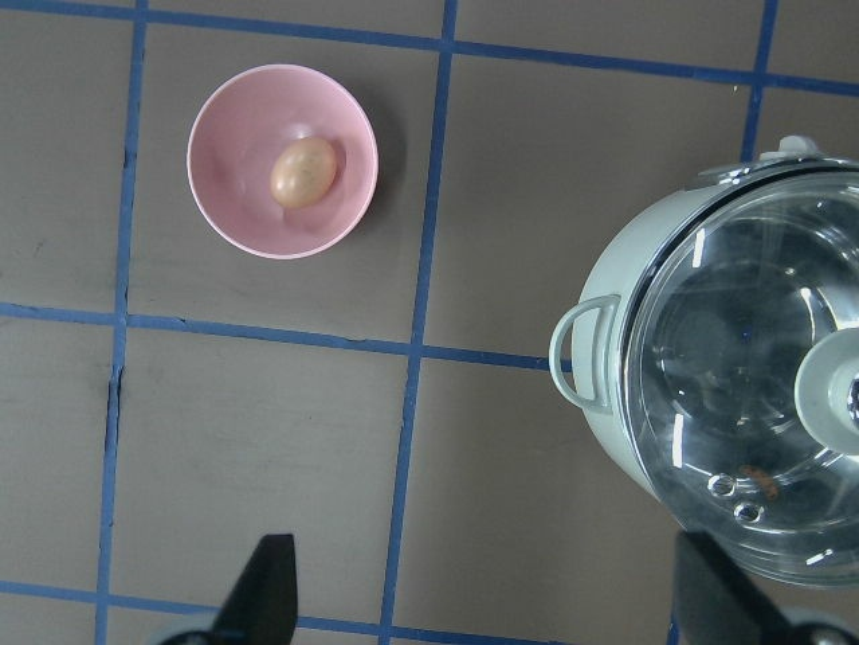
<question>Determine if the end effector, advanced 8in along its pointing direction, would still be short of the egg at (302, 172).</question>
<answer>yes</answer>
<question>Determine if the end effector, advanced 8in along its pointing direction, would still be short of the lid at (752, 376).</question>
<answer>yes</answer>
<question>Tell me the horizontal and vertical moves to align the end effector with the egg at (302, 172). Tell me briefly.</question>
<answer>Move 4.3in left and 5.4in up.</answer>
<question>How far should you strafe to line up with the lid at (752, 376)? Tell me briefly.</question>
<answer>From here, 8.5in right.</answer>
